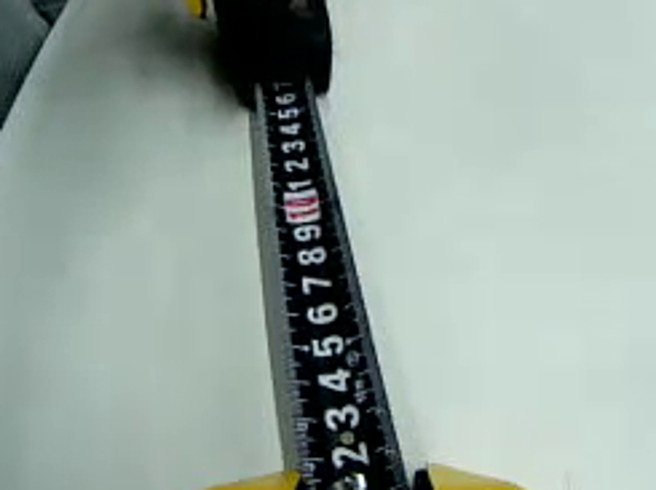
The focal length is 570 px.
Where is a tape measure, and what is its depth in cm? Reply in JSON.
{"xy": [352, 467], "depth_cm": 12.2}
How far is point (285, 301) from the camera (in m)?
0.155
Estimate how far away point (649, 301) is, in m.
0.151
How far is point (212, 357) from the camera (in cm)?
15.4
